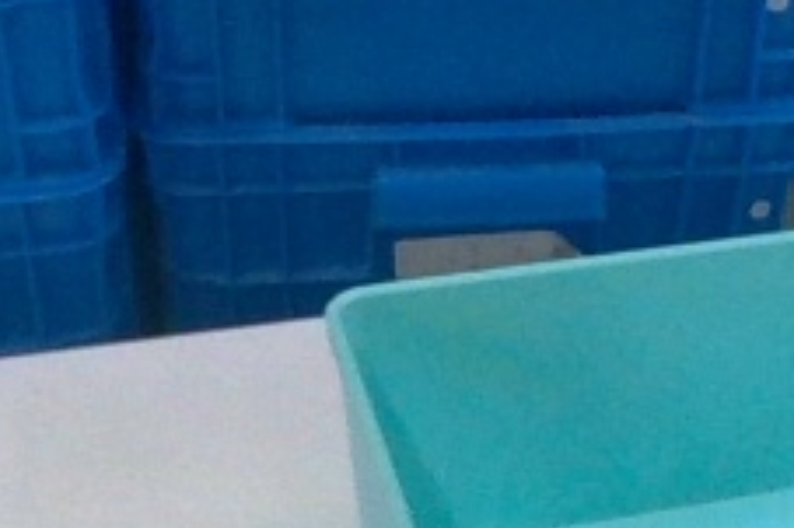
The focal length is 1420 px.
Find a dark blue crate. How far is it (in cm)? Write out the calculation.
Position in the image: (278, 218)
Endpoints: (157, 232), (789, 192)
Size in the image = √((789 - 157)² + (232 - 192)²) = 633 px
Physical size ≈ 29.8 cm
Distance = focal length · physical size / size in the image = 1420 · 29.8 / 633 = 66.8 cm
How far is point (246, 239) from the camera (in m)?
0.649
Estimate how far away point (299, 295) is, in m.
0.669
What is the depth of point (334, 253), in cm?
65.7
